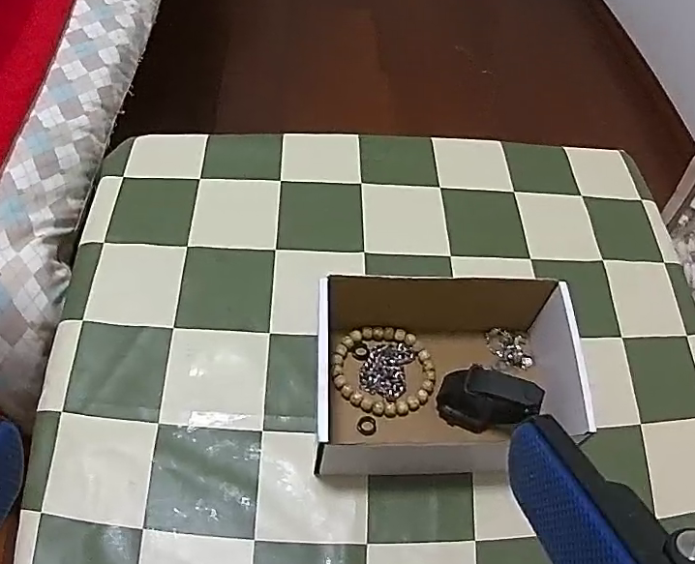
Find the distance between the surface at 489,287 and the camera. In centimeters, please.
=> 42.5 cm.
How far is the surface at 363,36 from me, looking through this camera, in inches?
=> 57.5 in.
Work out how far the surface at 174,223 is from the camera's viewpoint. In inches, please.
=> 20.0 in.
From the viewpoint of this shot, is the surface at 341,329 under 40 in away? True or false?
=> True.
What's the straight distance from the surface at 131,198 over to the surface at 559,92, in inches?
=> 48.6 in.
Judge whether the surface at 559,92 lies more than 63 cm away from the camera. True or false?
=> True.
